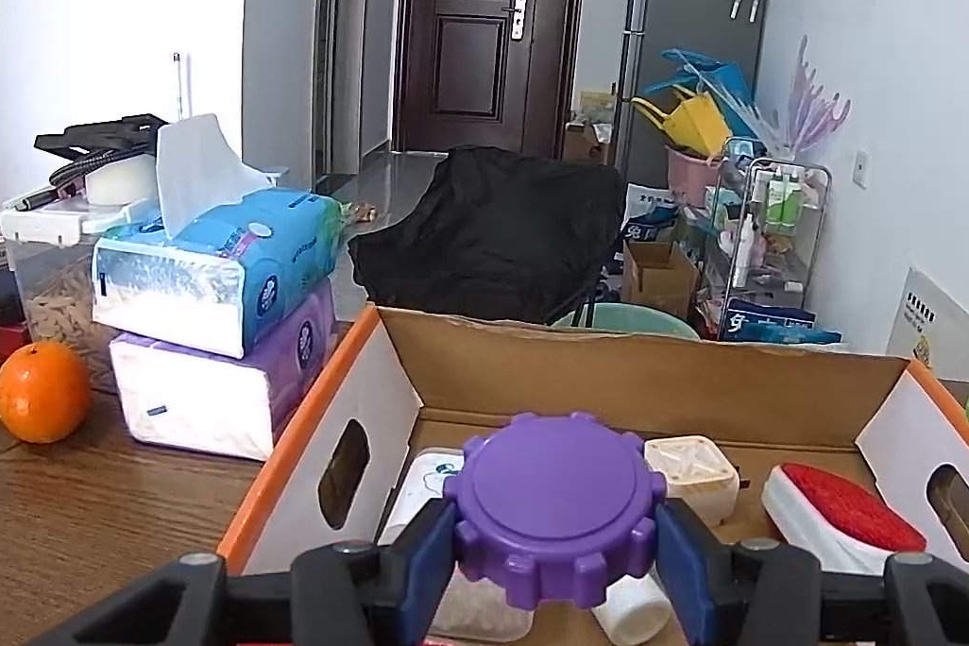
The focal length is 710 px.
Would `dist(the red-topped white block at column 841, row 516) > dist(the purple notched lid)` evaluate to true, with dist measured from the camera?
Yes.
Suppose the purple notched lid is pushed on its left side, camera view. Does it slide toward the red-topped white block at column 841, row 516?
Yes.
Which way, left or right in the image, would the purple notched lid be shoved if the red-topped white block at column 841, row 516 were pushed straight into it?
Left.
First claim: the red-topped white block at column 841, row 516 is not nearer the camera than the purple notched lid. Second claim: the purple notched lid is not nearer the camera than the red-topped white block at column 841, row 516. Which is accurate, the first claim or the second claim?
The first claim.
